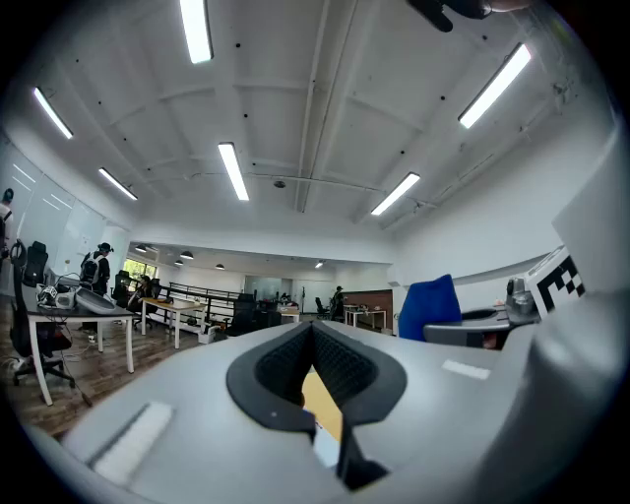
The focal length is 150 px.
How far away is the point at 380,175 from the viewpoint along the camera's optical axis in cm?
275.4

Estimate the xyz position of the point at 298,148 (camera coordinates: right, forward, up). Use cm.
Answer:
(-21.4, 241.1, 185.8)

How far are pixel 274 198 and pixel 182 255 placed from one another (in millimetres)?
4179

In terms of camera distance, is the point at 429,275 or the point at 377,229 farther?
the point at 377,229

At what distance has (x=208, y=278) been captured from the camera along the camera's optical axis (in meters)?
4.975

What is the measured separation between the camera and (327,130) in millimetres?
1849

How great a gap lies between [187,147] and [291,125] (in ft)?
7.495

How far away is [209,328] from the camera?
2560 mm

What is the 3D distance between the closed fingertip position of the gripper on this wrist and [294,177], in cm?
248.3

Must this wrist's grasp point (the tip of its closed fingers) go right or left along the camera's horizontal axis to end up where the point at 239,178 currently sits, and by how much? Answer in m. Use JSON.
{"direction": "left", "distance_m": 1.102}

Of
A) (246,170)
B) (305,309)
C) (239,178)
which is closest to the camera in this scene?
(239,178)

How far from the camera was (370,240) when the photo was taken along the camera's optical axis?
4.201 metres

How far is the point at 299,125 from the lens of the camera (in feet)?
6.567

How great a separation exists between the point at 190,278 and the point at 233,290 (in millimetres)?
1910

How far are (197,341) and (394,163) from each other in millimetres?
5388

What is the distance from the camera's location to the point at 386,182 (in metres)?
2.891

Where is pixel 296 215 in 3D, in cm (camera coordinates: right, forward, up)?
(-38.1, 404.6, 95.3)

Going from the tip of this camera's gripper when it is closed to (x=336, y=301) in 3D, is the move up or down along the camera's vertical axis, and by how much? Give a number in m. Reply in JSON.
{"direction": "down", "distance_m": 1.886}

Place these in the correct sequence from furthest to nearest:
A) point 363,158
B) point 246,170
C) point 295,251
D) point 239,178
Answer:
point 295,251 → point 246,170 → point 363,158 → point 239,178

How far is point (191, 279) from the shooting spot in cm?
484.3

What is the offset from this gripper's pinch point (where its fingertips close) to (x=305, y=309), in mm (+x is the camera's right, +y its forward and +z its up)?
(-189, 5184, -2197)

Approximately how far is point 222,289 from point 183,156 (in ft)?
14.712

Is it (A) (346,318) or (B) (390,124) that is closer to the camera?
(B) (390,124)

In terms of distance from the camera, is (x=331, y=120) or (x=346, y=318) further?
(x=346, y=318)

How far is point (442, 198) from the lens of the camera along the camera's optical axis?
2.652 m

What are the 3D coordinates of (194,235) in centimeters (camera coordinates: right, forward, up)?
(-311.8, 339.7, 36.5)

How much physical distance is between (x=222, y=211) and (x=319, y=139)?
3.142 metres
